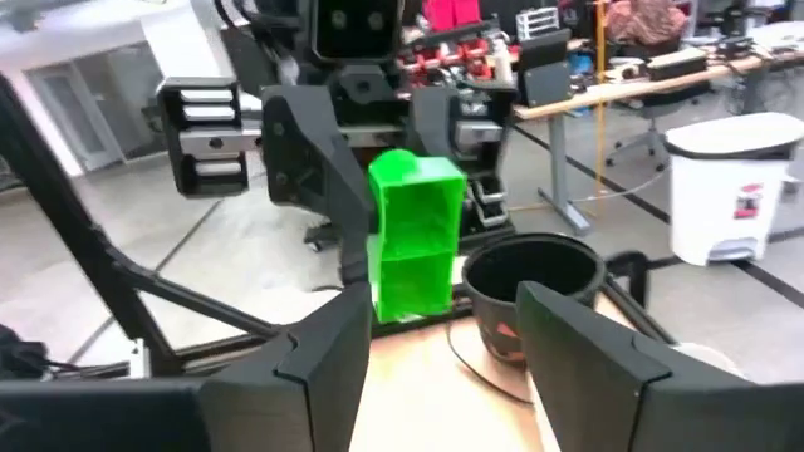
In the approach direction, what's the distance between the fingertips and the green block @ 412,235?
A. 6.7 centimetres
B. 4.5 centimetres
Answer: B
